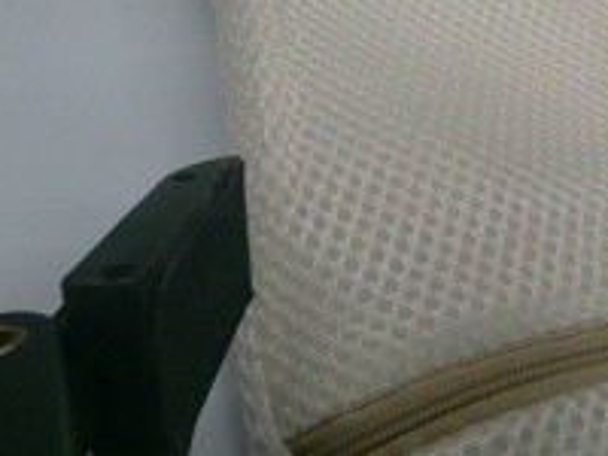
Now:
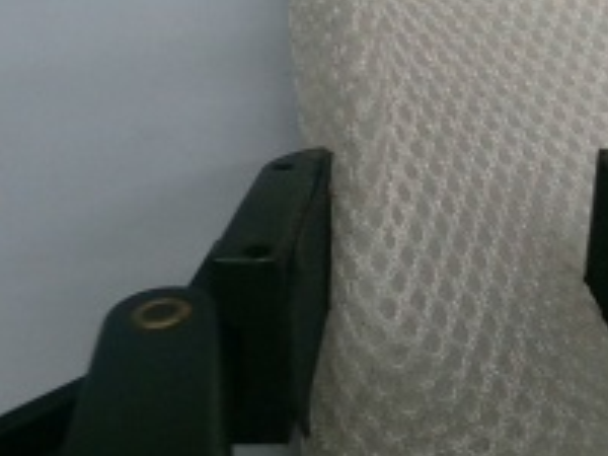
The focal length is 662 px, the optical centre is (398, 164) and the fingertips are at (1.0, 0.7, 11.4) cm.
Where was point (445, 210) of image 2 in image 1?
[369, 214]
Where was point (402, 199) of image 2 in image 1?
[322, 205]
